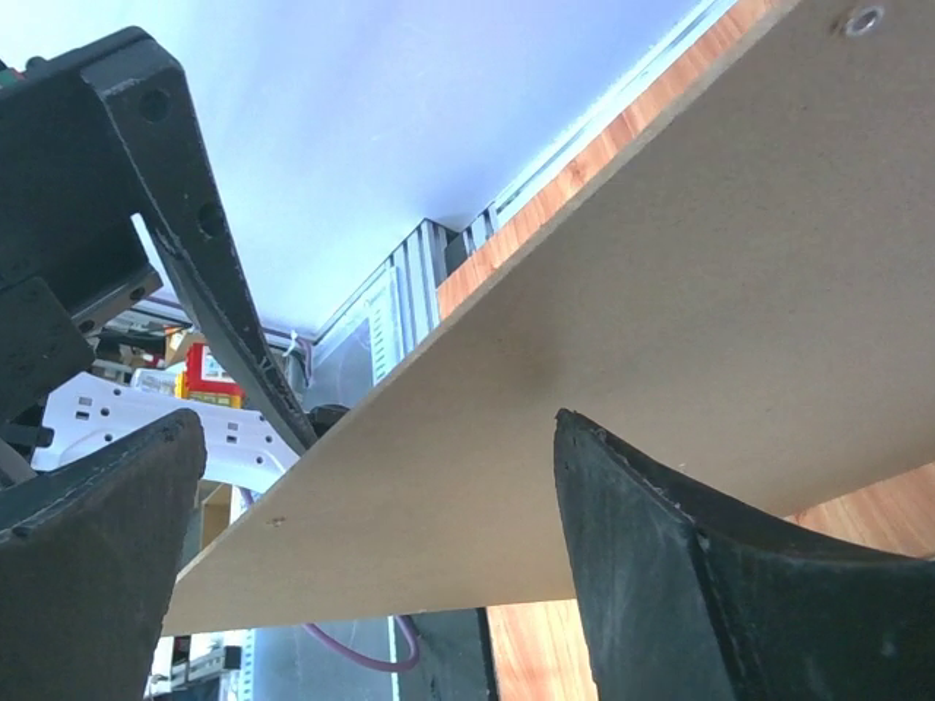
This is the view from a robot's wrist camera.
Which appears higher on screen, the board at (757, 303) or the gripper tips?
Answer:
The board at (757, 303).
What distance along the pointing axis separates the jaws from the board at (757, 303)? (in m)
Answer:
Approximately 0.007 m.
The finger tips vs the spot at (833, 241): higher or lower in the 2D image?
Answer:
Lower.
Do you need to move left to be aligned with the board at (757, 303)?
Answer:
No.
